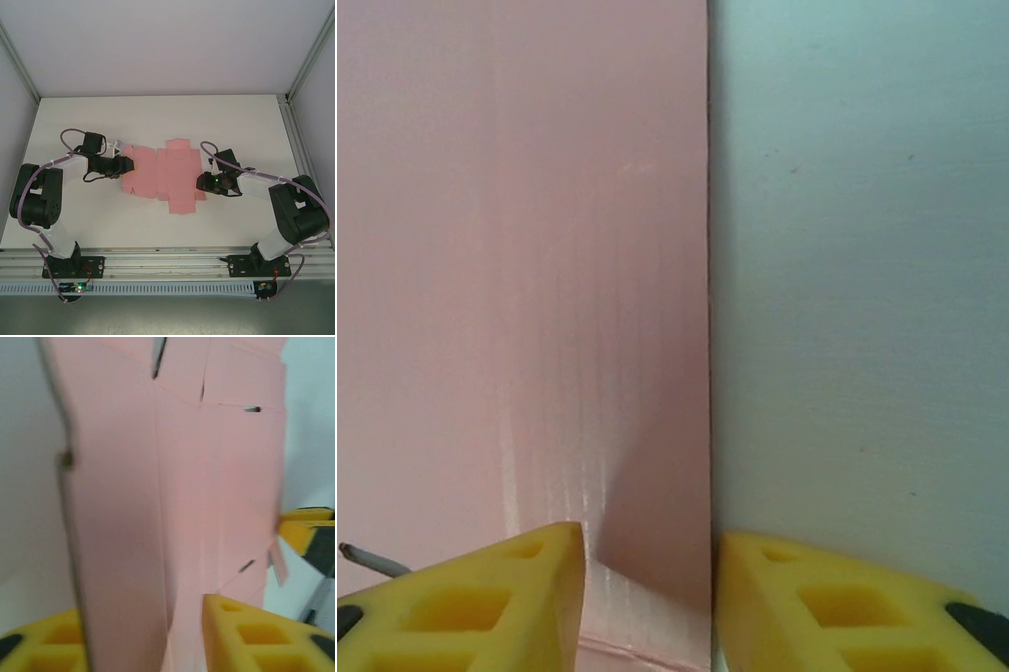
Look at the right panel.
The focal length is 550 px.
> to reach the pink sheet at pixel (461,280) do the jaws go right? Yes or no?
No
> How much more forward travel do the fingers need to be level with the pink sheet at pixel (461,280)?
Approx. 3.0 cm
